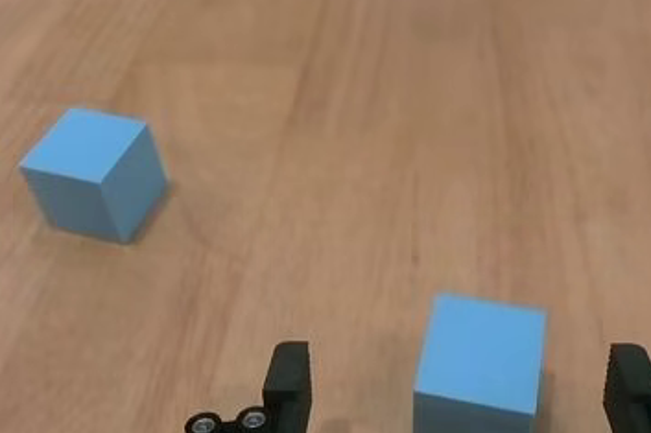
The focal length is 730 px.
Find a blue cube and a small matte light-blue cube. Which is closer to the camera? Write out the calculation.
Blue cube: at (478, 380), depth ≈ 17.7 cm
Small matte light-blue cube: at (93, 172), depth ≈ 22.6 cm
Depths: 17.7 < 22.6
Closer to the camera: blue cube
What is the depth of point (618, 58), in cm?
32.1
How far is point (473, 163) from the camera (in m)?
0.274
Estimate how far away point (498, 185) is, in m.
0.266
